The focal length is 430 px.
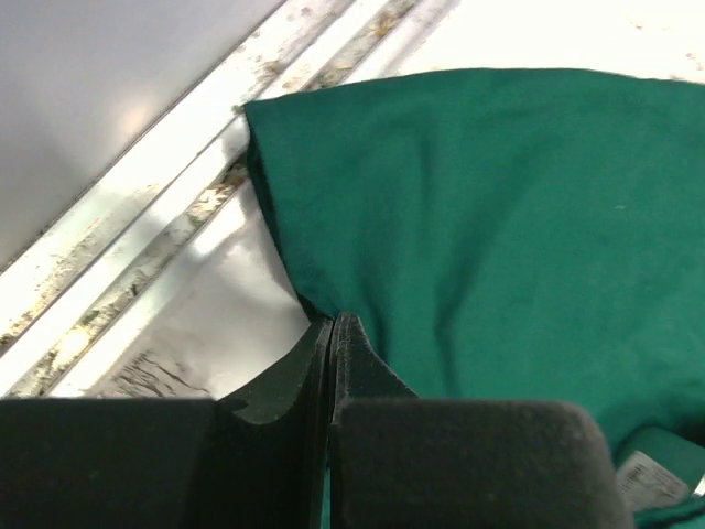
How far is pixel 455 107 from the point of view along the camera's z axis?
19.3 centimetres

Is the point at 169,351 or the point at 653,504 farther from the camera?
the point at 653,504

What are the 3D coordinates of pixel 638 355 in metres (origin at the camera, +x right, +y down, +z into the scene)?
(0.156, 0.047, 0.237)

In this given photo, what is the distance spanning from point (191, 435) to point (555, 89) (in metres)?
0.234

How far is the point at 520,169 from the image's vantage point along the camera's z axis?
0.689ft

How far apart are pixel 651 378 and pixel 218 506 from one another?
27.1 centimetres

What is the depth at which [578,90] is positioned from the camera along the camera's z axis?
21.7 cm

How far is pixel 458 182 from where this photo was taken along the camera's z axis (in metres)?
0.198

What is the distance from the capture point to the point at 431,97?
0.187 m

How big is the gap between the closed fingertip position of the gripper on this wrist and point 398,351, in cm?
4.9

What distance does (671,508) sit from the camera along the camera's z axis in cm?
21.1

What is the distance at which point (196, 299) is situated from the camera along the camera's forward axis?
0.144 metres

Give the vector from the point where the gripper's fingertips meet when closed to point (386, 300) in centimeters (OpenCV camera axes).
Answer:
(2.0, -0.6, 3.7)

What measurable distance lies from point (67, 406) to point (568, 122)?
9.52 inches

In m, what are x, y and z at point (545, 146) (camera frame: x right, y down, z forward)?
(0.094, -0.062, 0.214)

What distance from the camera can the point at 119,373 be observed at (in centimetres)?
13.7

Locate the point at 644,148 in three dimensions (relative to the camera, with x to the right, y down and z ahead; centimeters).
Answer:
(16.0, -6.8, 23.7)

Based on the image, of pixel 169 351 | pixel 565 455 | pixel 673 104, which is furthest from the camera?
pixel 673 104

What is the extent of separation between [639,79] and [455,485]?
274 mm

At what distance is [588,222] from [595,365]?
0.076 metres

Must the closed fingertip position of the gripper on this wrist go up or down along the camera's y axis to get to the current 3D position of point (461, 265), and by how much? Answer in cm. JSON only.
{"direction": "up", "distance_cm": 2.1}

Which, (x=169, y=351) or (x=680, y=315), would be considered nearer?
(x=169, y=351)

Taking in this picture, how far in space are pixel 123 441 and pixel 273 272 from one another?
0.469 feet

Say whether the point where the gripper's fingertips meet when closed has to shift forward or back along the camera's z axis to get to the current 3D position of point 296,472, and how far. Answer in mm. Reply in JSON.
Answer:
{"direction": "back", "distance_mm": 95}

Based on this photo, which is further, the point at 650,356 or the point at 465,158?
the point at 650,356

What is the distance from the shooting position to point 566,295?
0.735 feet

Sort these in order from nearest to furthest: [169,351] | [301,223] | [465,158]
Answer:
[169,351] → [301,223] → [465,158]
